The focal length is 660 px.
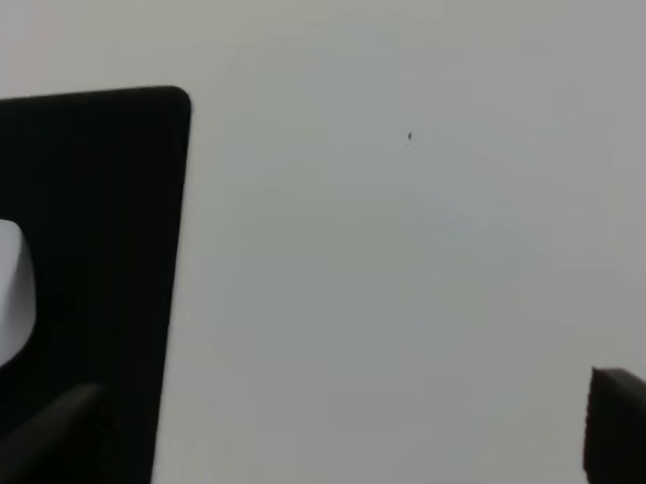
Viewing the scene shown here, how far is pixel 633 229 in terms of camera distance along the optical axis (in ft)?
1.233

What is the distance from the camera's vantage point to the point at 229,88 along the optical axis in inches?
18.30

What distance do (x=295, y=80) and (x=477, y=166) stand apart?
0.141 m

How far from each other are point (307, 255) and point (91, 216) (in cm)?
14.4

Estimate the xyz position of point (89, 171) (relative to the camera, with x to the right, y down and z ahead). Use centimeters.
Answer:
(-15.5, -4.7, 44.5)

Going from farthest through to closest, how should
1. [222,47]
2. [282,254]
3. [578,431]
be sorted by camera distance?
[222,47] > [282,254] > [578,431]

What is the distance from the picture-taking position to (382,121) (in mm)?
434

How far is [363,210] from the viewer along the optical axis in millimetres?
407

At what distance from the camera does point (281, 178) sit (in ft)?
1.397

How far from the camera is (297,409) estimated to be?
0.358m

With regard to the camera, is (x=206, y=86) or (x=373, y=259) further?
(x=206, y=86)

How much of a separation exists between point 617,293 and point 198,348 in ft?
0.769

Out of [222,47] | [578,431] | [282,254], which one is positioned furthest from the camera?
[222,47]

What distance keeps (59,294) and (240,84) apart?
0.605 feet

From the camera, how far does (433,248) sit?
389 mm

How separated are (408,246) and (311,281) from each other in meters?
0.061

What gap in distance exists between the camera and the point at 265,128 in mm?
445

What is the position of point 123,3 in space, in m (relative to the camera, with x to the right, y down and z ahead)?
(-0.154, -0.184, 0.517)

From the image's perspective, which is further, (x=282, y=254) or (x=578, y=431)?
(x=282, y=254)

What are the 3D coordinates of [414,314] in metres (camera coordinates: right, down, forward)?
(0.051, 0.041, 0.372)

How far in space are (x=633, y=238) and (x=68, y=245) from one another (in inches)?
13.29

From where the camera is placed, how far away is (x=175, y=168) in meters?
0.436

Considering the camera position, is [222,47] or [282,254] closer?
[282,254]
